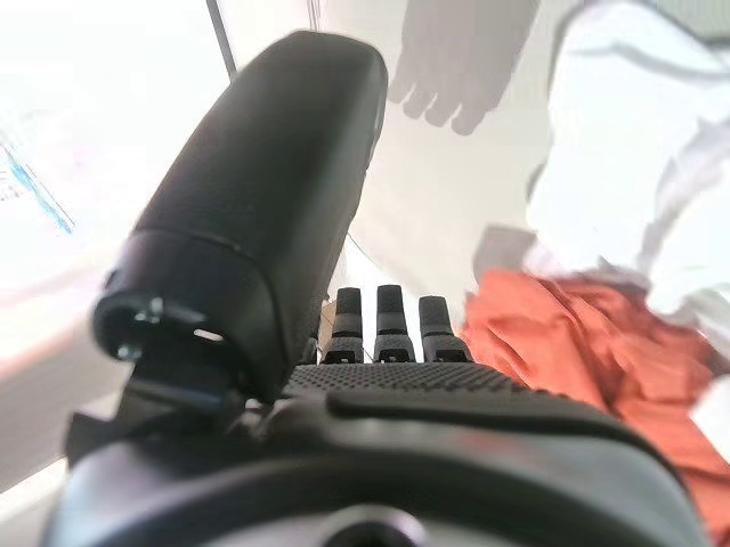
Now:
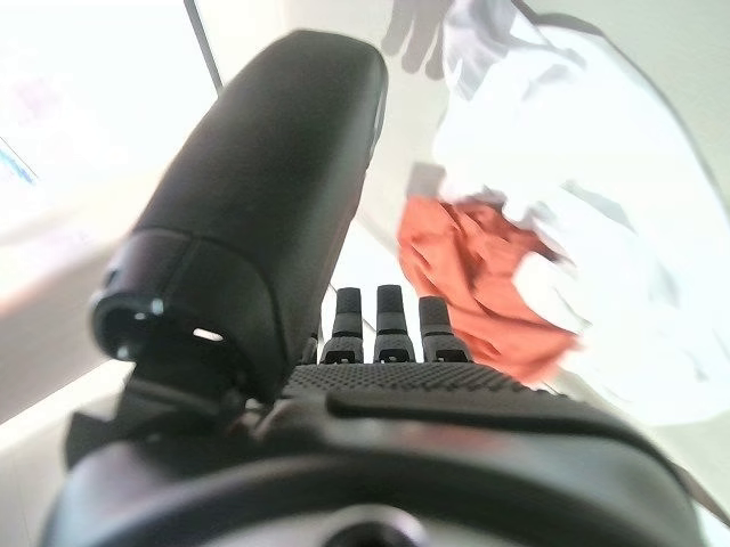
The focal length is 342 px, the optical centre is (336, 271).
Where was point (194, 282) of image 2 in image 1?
on the gripper
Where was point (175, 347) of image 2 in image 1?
on the gripper
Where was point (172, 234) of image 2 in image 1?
on the gripper
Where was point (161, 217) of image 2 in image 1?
on the gripper
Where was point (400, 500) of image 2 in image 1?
on the gripper
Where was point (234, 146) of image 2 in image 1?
on the gripper
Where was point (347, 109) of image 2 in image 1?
on the gripper
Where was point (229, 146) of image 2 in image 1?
on the gripper
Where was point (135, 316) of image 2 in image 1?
on the gripper
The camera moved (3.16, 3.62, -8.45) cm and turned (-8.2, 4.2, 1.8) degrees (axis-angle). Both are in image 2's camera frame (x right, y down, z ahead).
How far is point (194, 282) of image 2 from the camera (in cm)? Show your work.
In image 1: it moves with the camera, so can't triangulate
Estimated depth ≈ 4.9 cm
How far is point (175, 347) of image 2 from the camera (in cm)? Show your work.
In image 1: it moves with the camera, so can't triangulate
Estimated depth ≈ 5.4 cm
